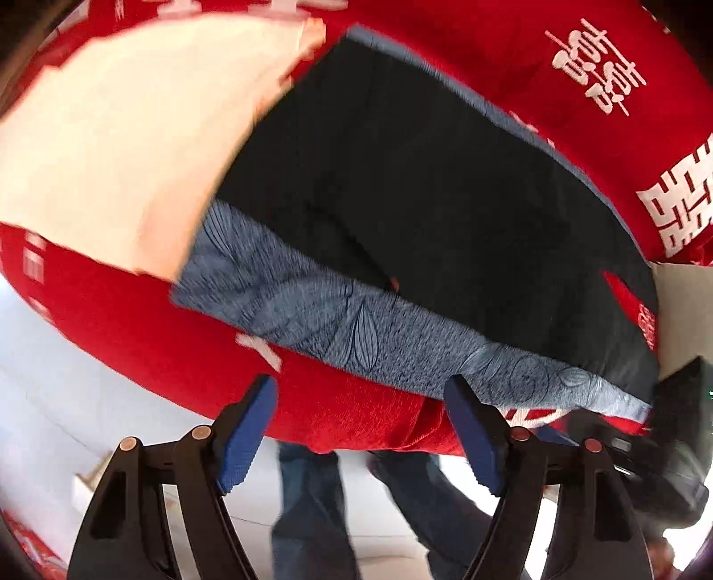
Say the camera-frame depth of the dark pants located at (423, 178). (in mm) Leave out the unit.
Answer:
194
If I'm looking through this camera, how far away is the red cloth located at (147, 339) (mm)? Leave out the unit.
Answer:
160
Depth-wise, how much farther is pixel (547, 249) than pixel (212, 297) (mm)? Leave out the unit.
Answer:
80
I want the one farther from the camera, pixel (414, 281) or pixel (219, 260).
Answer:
pixel (414, 281)
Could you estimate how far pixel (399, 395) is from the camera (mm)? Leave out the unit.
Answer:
211
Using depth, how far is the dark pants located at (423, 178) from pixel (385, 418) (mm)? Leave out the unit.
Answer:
196
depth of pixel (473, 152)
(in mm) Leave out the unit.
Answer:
228
